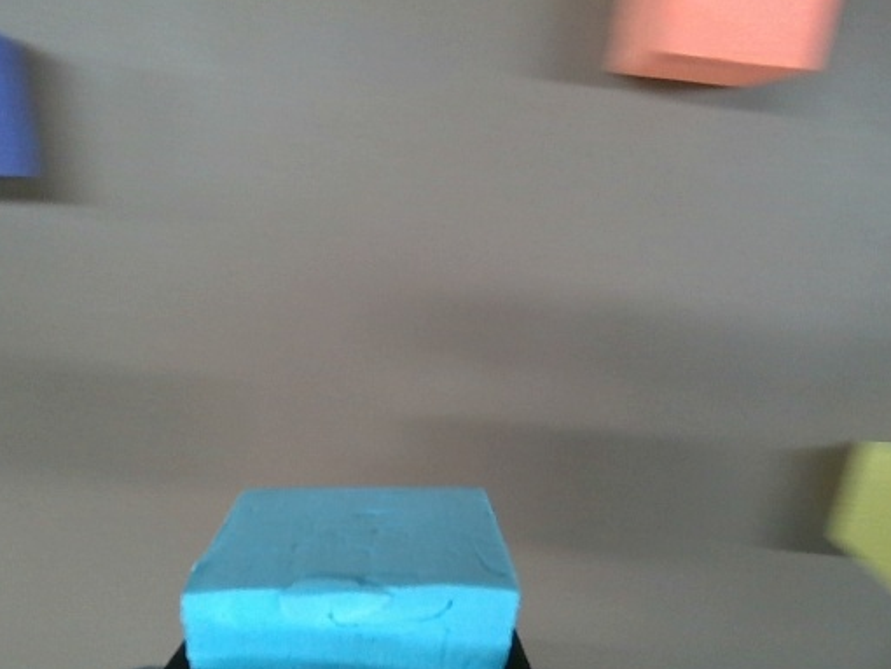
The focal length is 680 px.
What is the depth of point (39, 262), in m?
0.337
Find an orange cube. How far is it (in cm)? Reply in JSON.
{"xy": [724, 27], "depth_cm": 25.4}
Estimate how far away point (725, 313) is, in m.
0.345
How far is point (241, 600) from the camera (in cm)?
12.0
